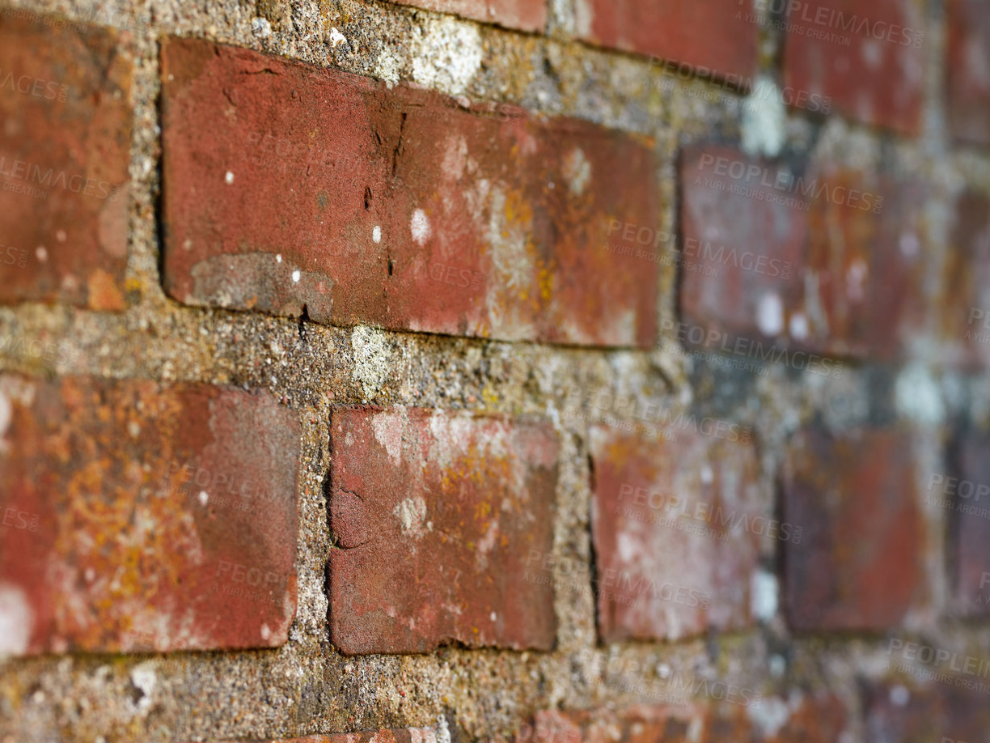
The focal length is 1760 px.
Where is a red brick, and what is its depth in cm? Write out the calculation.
Position in the image: (402, 183)
Edge pixels: (167, 158), (653, 262)
Apparent size = sqrt((653 - 167)^2 + (262 - 158)^2) = 497 px
Real size: about 14.0 cm
Depth = focal length * real size / apparent size = 1760 * 14.0 / 497 = 49.6 cm
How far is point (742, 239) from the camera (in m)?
0.567
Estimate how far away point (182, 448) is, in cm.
46.1
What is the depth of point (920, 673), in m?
0.607
